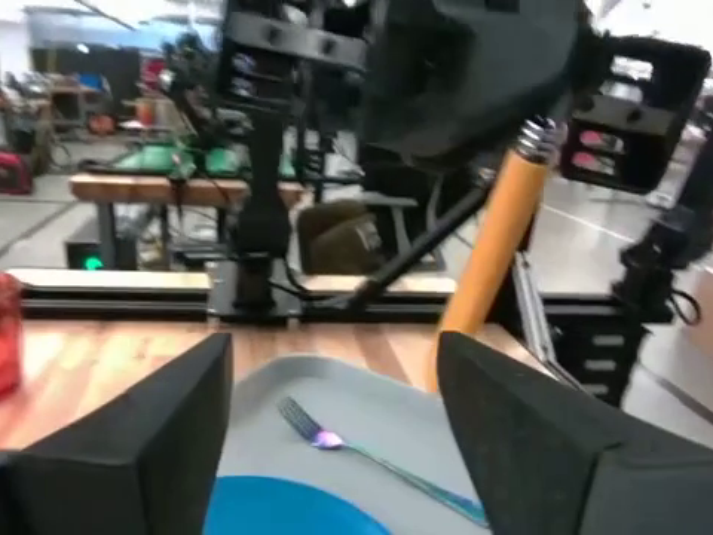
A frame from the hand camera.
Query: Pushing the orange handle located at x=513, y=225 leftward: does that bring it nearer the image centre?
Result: Yes.
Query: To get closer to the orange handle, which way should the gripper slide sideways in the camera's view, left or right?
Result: Right.
